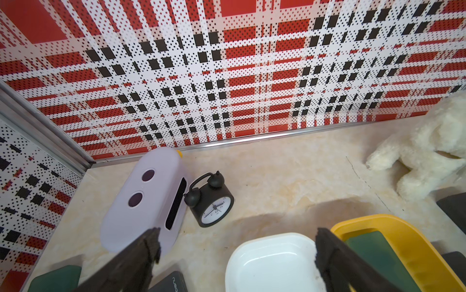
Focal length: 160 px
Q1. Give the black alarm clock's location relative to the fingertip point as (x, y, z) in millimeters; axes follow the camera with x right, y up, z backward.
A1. [-46, -53, -217]

